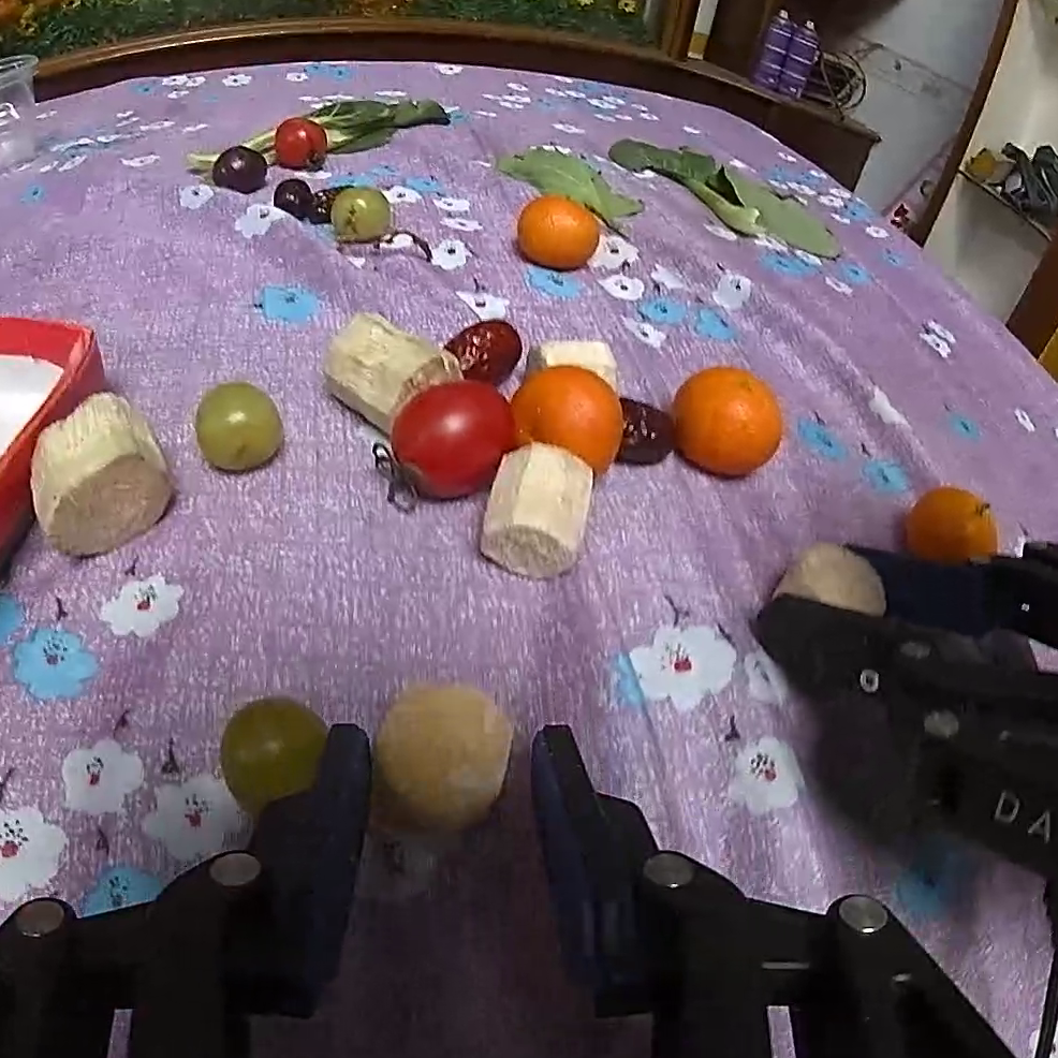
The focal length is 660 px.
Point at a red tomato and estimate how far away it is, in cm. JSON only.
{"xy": [452, 435], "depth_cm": 16.2}
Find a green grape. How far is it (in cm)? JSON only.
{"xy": [273, 740], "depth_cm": 11.3}
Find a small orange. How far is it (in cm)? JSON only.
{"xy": [725, 411], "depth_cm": 18.1}
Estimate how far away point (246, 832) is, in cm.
12.1
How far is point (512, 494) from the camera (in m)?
0.154
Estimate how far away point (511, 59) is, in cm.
104.0
